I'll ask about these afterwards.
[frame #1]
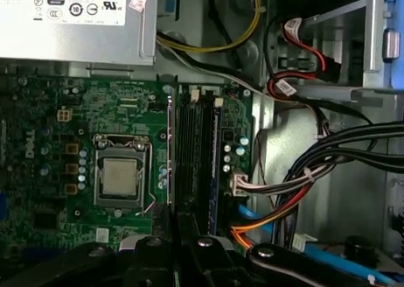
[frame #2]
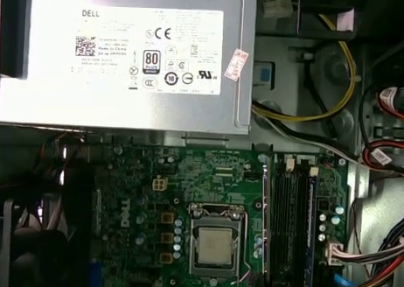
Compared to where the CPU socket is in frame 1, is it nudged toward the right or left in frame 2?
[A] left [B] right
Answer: B
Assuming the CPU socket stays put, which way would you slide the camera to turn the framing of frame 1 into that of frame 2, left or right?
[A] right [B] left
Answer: B
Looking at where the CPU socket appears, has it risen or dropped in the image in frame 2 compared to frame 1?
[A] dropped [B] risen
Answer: A
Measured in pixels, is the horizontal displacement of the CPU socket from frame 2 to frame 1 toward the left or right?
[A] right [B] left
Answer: B
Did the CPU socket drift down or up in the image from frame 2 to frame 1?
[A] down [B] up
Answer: B
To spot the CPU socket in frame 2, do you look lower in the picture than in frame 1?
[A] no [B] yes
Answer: B
